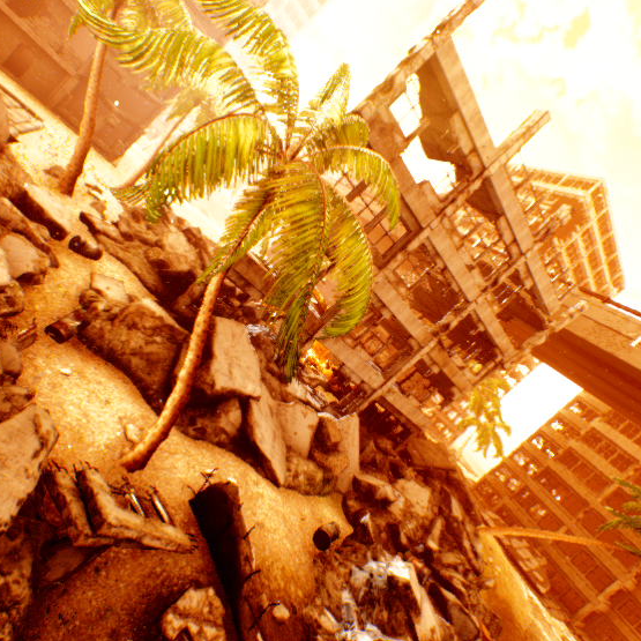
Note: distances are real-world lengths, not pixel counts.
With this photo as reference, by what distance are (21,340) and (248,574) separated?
268 inches

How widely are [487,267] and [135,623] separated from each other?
877 inches

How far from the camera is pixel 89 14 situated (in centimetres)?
544

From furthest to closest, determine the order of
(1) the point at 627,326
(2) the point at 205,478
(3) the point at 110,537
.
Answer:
1. (1) the point at 627,326
2. (2) the point at 205,478
3. (3) the point at 110,537

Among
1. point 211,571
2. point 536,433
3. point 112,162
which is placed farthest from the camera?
point 536,433

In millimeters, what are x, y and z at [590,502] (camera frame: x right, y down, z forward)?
(25285, 17052, 35219)

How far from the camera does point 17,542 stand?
199 inches

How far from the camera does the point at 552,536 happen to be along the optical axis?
64.2ft

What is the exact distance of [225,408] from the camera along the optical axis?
10.7m

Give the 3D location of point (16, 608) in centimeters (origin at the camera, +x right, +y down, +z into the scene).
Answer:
(-391, 370, 481)

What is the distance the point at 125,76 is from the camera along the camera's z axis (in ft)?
86.0

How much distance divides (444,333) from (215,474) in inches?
482

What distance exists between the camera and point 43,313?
9394 mm

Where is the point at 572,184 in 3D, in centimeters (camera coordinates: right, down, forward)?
(3669, -1990, 5371)

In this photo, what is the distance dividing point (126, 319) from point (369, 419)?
45.7 feet

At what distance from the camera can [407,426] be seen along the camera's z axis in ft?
66.8

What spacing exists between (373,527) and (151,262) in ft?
44.6

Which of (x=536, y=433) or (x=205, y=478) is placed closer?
(x=205, y=478)

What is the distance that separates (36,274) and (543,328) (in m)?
23.3

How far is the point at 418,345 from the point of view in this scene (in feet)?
57.3

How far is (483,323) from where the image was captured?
18278mm

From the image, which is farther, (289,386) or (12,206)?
(289,386)
